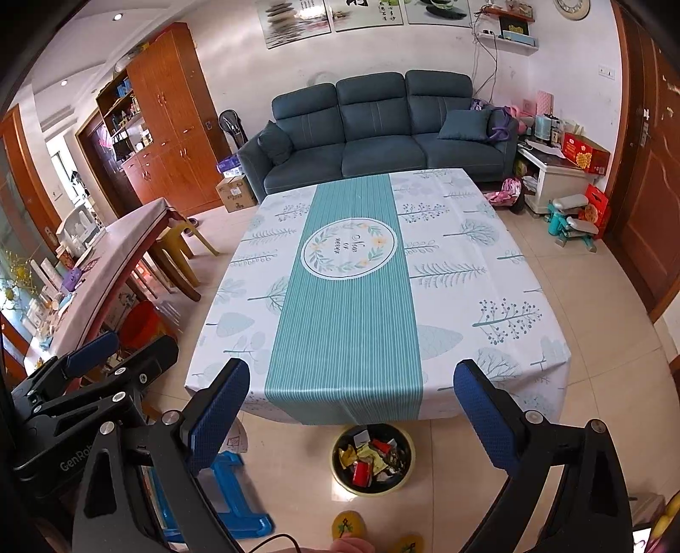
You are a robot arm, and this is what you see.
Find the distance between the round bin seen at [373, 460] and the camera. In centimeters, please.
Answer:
About 81.4 cm.
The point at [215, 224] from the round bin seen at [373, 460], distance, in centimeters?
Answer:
My estimate is 270.8 cm.
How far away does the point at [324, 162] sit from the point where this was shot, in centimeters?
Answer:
That's 200.2 cm.
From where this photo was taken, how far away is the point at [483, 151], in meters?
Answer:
I'd say 1.716 m.
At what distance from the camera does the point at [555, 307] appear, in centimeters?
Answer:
It's roughly 118.9 cm from the lens.
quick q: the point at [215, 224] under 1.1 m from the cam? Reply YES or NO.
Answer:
NO
